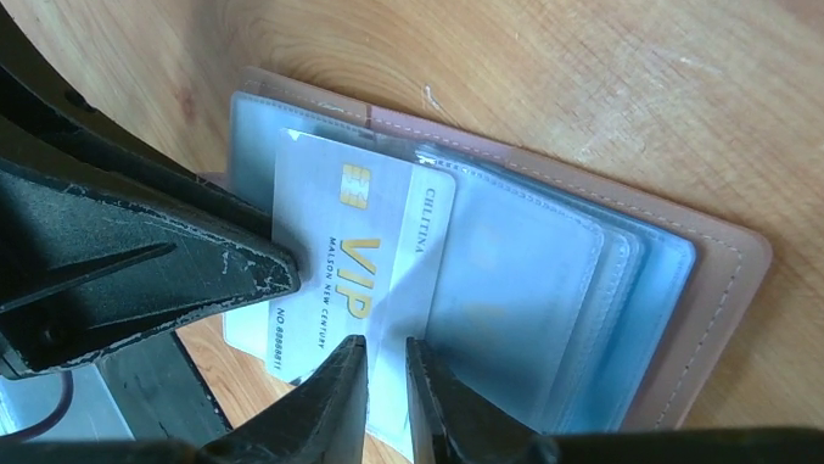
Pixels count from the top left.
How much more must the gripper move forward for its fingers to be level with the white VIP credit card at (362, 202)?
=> 0.026 meters
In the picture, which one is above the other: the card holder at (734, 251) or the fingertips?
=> the card holder at (734, 251)
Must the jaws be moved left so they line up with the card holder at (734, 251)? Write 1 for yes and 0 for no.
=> 0
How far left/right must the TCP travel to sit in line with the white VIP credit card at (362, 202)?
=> 0.003 meters left
